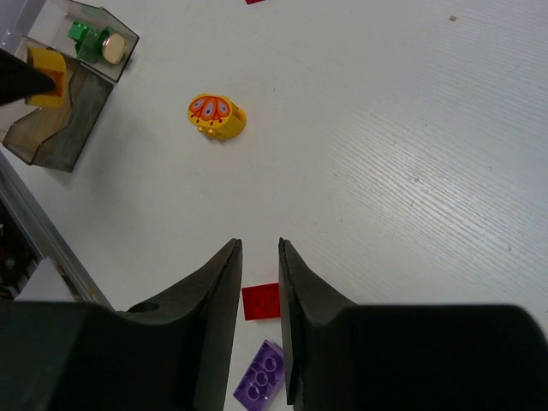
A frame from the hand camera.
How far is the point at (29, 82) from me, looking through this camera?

Approximately 34.7 centimetres.

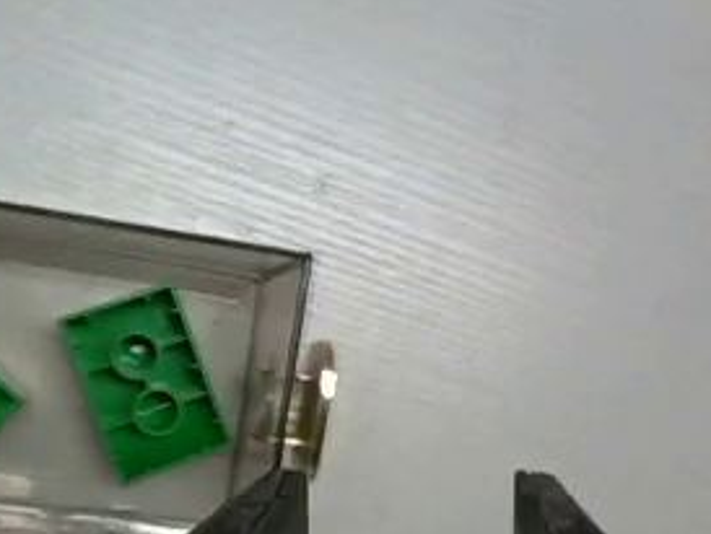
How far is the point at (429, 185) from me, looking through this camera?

Approximately 32.1 centimetres.

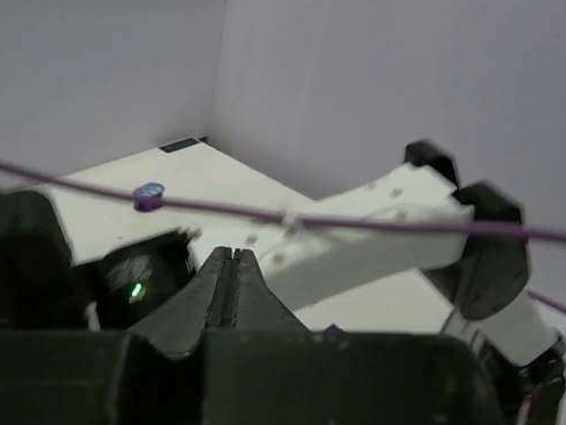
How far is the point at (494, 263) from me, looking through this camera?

Approximately 32.1 centimetres.

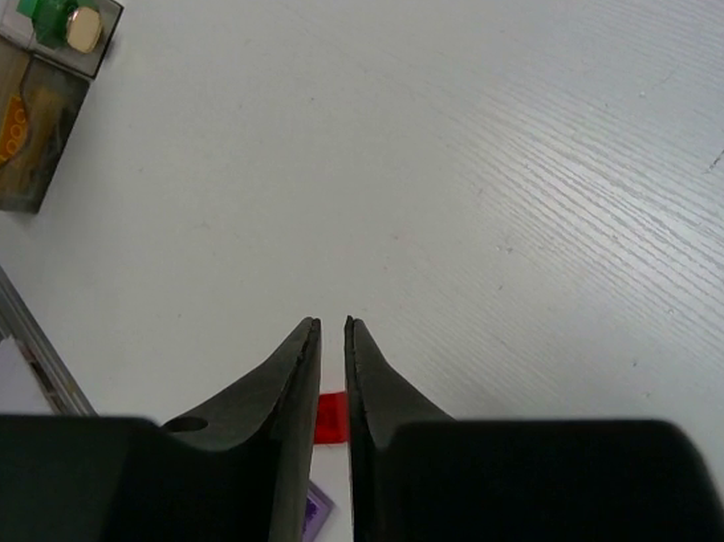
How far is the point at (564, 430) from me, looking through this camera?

Approximately 3.4 centimetres.

